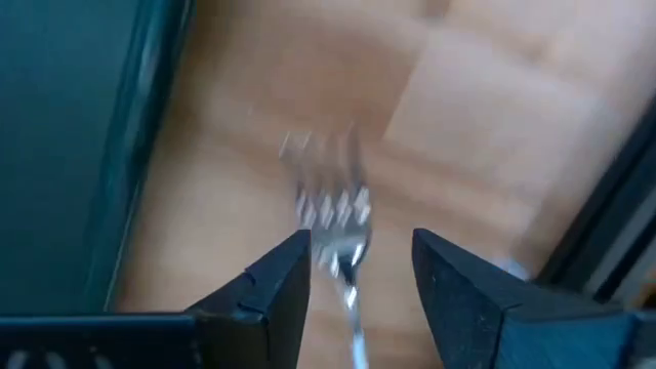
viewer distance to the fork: 0.125 m
